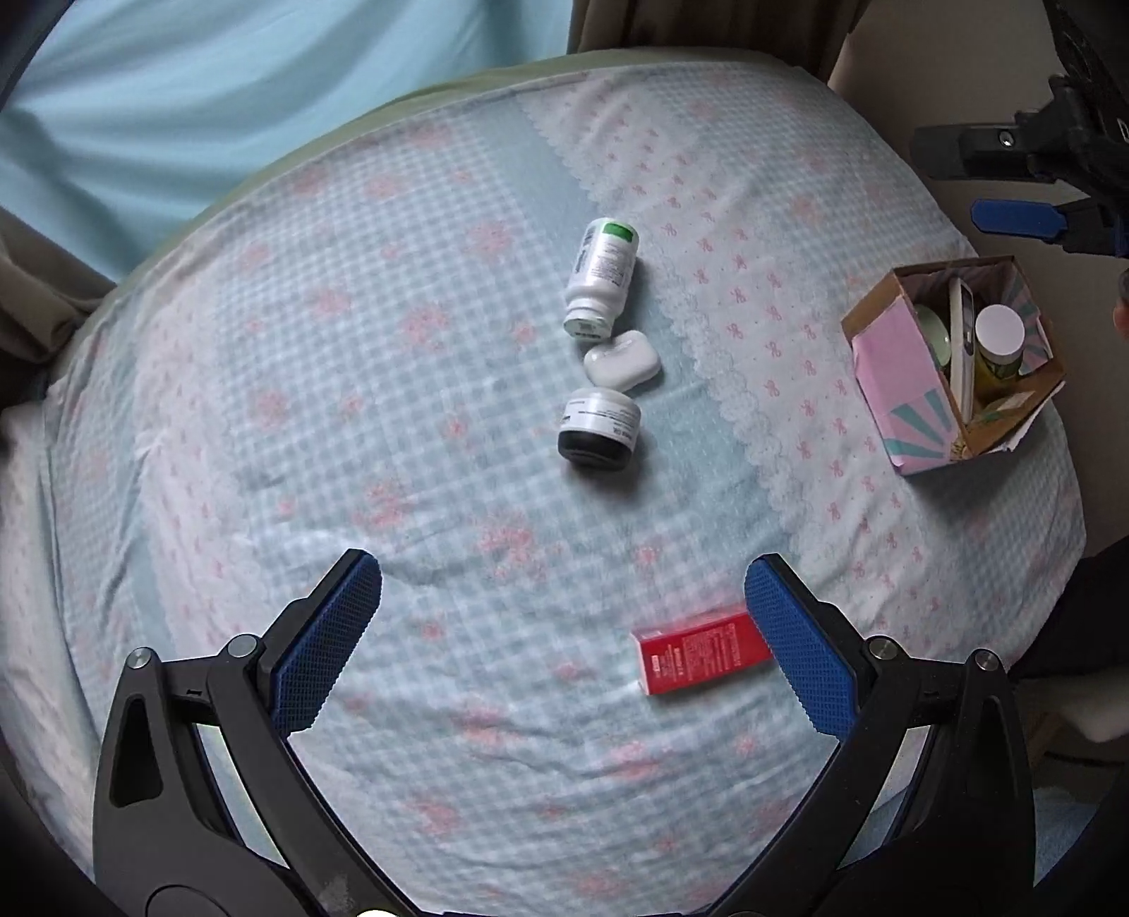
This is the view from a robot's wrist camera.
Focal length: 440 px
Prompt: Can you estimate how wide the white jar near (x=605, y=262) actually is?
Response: Around 46 mm

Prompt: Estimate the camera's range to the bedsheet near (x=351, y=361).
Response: Around 354 mm

